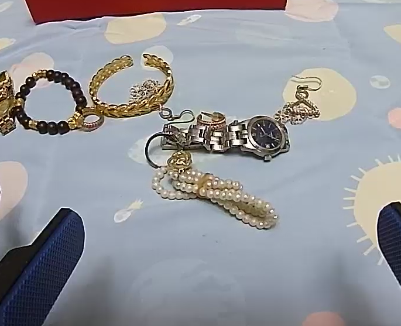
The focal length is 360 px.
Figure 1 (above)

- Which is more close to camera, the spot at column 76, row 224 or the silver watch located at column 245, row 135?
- The closer one is the spot at column 76, row 224.
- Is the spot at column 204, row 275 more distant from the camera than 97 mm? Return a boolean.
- True
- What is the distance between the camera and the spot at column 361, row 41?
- It's roughly 243 mm from the lens.
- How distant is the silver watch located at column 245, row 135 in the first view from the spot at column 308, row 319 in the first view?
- Close to 103 mm.
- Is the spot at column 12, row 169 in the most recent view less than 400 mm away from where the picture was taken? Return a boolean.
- True
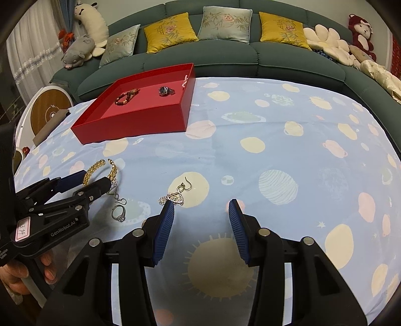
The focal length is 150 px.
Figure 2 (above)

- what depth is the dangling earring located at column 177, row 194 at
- I'd estimate 170 mm.
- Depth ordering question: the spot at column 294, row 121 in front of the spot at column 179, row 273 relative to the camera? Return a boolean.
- False
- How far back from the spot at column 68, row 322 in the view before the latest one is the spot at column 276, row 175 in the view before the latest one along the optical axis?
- The spot at column 276, row 175 in the view before the latest one is 35 mm farther back.
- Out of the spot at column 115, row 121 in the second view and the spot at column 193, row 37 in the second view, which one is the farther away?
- Probably the spot at column 193, row 37 in the second view.
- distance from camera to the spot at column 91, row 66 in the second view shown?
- Maybe 979 mm.
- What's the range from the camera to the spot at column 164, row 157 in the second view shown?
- 209 mm from the camera.
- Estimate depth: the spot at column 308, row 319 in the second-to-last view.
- Maybe 145 mm.
